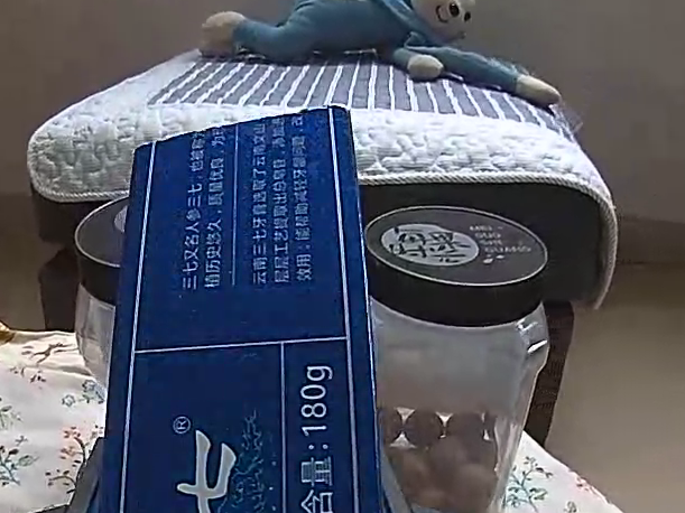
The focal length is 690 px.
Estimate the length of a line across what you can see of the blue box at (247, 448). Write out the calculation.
Physical size ~ 3.9 cm
Opposite edges: (104, 450), (378, 448)
Size in the image = sqrt((378 - 104)**2 + (450 - 448)**2) = 274 px
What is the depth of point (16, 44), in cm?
120.6
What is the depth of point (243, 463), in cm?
9.3
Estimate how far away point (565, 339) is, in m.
0.621
